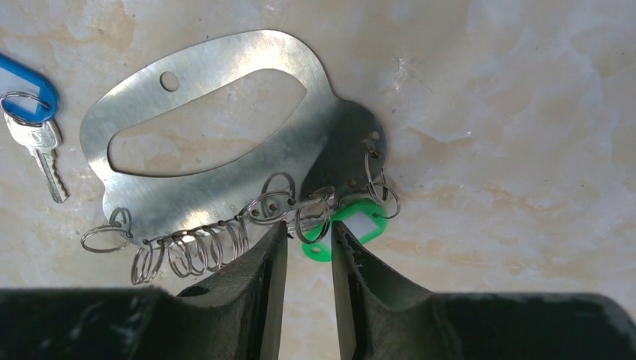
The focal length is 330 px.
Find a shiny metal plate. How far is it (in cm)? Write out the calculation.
Pixel: (314, 150)
Edges: (209, 40), (248, 202)
Apparent span = √((248 − 209)² + (202 − 40)²) = 167 px
Actual span ≈ 7.5 cm
Depth = focal length × actual span ÷ apparent span = 330 × 7.5 ÷ 167 = 14.8 cm
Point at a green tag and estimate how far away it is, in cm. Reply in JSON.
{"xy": [367, 226], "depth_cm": 15.9}
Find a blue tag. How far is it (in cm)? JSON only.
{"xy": [20, 79], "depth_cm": 13.8}
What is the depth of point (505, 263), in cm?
16.8
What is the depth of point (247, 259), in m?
0.095
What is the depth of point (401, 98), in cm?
13.1
